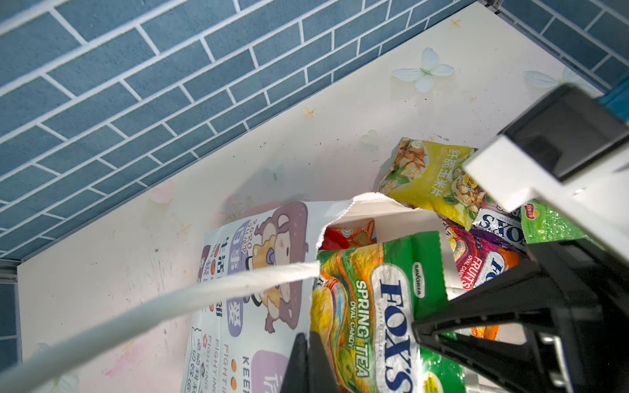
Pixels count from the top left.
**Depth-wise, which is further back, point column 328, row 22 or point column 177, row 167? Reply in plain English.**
Point column 177, row 167, I'd say.

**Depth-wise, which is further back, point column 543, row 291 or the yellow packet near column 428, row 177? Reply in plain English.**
The yellow packet near column 428, row 177, I'd say.

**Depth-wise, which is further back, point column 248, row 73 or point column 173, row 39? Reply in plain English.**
Point column 248, row 73, I'd say.

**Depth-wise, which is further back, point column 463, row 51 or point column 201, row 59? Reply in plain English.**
Point column 463, row 51, I'd say.

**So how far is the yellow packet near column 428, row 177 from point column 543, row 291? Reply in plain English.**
About 26.7 cm.

